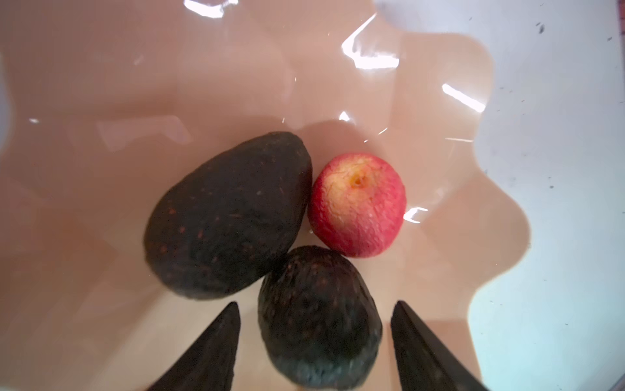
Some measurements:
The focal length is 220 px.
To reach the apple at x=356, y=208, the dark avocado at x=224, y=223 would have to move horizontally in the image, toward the right.
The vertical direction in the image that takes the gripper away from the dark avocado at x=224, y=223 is down.
